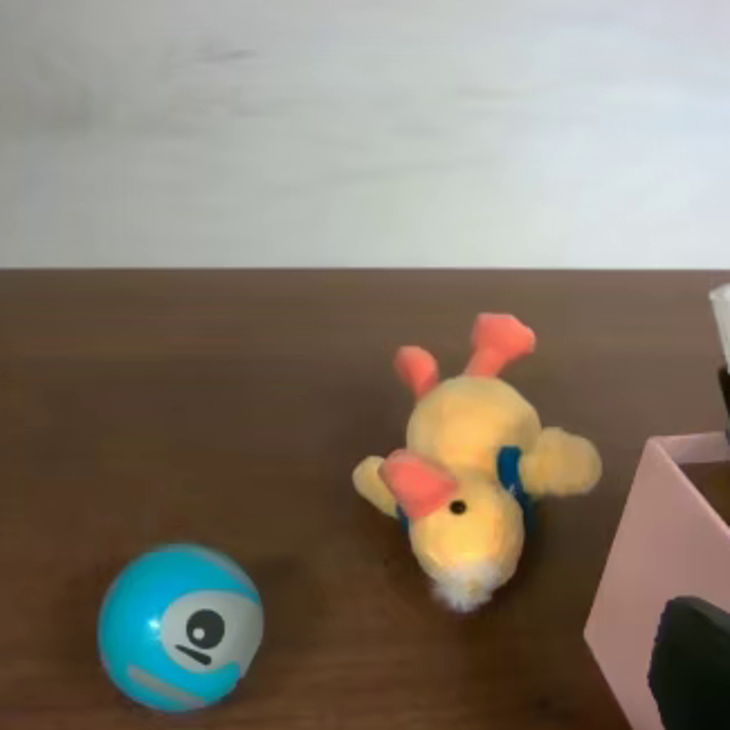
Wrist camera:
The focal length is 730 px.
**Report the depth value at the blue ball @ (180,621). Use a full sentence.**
Looking through the camera, the blue ball @ (180,621) is about 240 mm away.

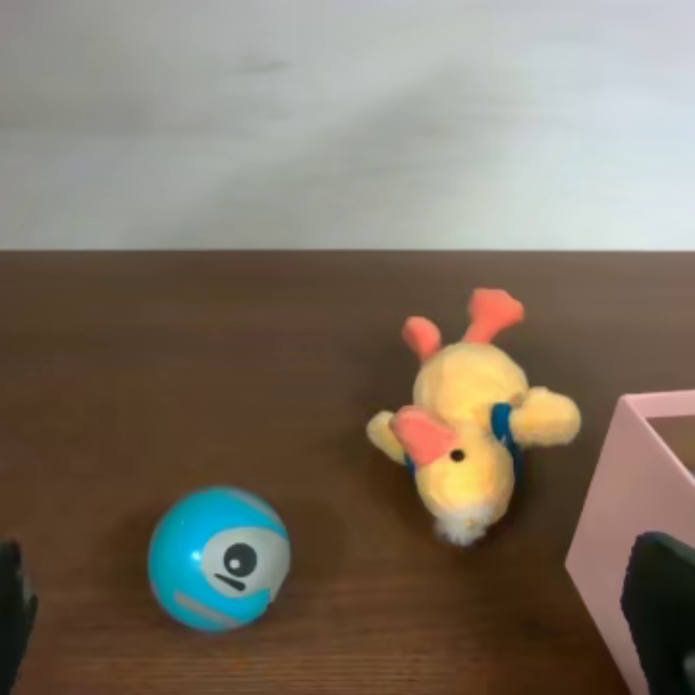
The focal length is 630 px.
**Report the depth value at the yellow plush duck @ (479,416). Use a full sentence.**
Looking through the camera, the yellow plush duck @ (479,416) is about 327 mm away.

